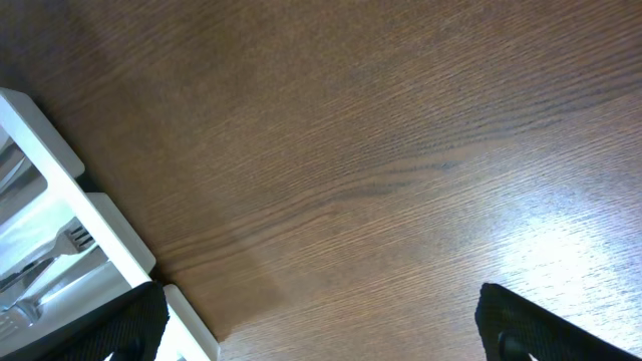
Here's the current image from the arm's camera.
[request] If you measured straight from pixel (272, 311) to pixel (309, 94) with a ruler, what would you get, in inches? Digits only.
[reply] 8
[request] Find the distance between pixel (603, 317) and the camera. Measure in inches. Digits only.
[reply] 10
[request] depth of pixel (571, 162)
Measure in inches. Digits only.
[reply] 9
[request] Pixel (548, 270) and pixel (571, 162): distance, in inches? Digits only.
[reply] 3
